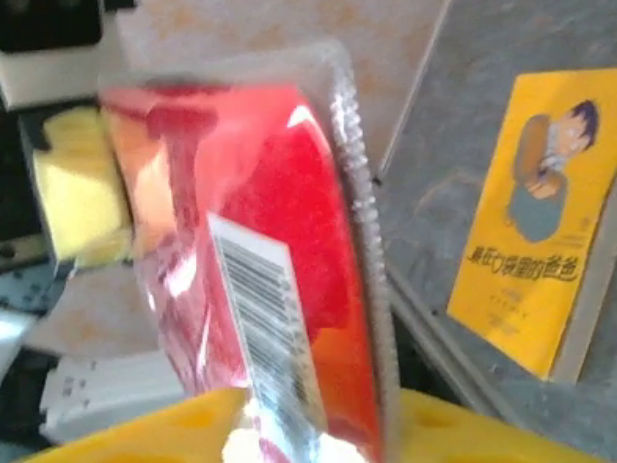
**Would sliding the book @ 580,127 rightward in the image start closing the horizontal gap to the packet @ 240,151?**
No

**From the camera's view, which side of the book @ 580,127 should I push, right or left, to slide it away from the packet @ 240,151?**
Left

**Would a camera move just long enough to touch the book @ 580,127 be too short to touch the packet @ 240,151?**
No

